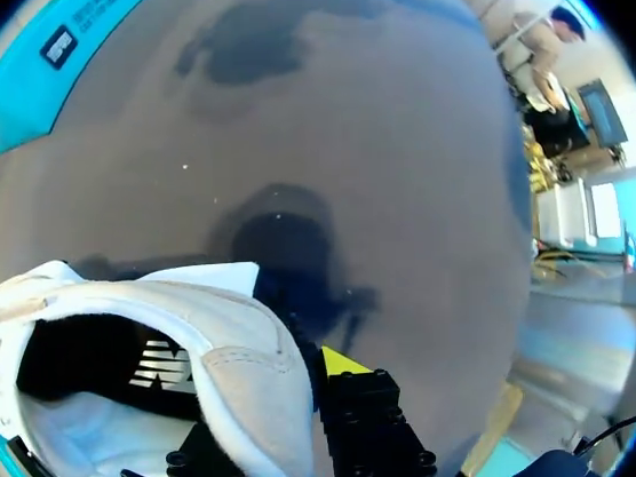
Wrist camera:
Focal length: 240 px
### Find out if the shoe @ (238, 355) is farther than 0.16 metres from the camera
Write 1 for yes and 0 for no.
0

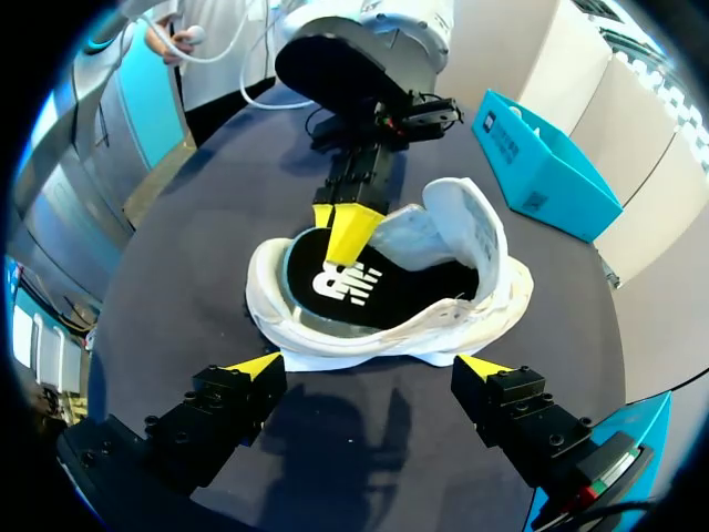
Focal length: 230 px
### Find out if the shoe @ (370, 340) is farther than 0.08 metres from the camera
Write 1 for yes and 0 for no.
1

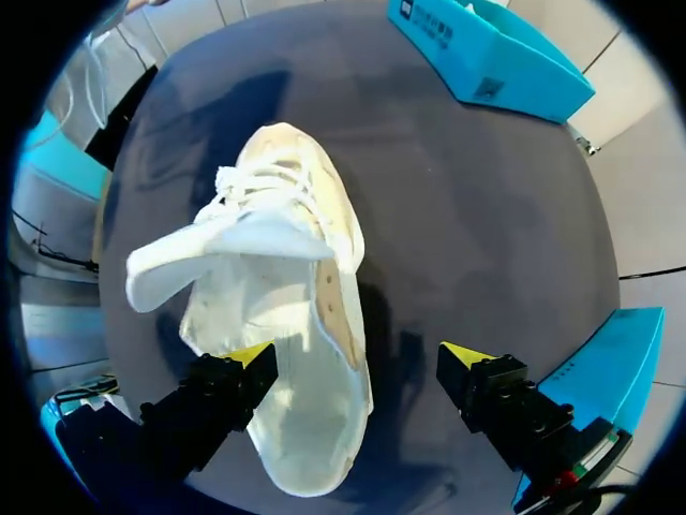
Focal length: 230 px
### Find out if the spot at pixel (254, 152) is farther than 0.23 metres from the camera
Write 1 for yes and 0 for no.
0

